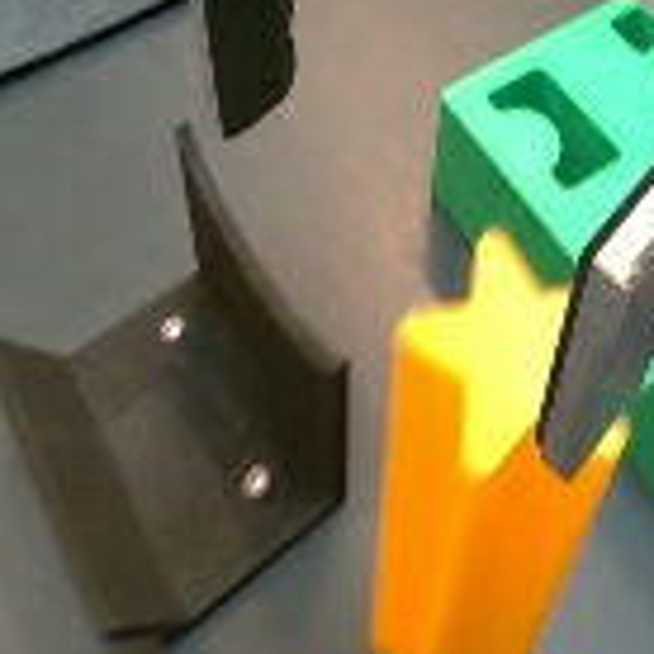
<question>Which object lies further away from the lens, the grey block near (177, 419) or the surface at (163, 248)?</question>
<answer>The surface at (163, 248)</answer>
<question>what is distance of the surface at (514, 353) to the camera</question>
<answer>167 mm</answer>
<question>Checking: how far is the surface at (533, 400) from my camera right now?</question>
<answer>161 mm</answer>
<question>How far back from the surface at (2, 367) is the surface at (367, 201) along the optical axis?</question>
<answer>100 mm</answer>
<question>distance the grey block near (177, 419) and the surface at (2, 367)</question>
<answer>73 mm</answer>
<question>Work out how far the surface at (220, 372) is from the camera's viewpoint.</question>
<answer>343 mm</answer>
